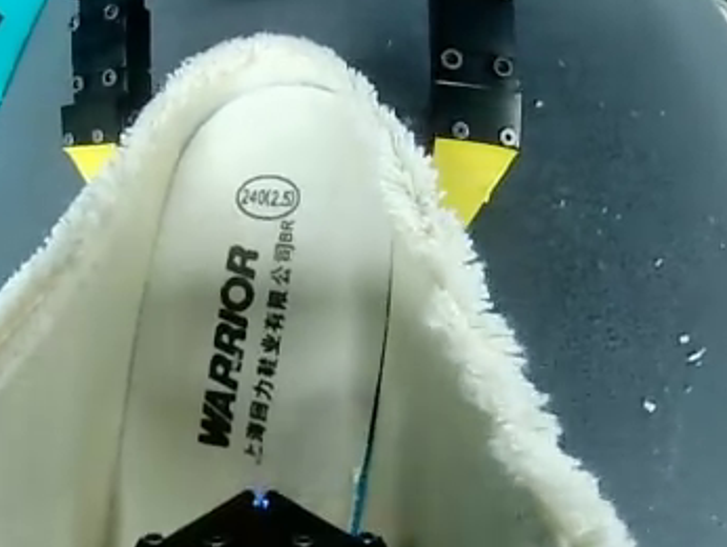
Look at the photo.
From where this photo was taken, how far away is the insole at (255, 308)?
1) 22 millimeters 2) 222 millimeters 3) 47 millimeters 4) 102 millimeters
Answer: 4
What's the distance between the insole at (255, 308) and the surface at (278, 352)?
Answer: 12 millimeters
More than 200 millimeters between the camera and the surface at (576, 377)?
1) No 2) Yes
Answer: 1
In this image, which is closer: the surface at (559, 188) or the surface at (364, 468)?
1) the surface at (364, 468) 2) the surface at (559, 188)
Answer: 1
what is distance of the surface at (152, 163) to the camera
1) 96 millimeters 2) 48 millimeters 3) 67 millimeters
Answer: 1
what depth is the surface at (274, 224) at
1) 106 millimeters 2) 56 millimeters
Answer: 1
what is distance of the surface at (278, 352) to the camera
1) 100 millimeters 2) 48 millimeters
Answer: 1
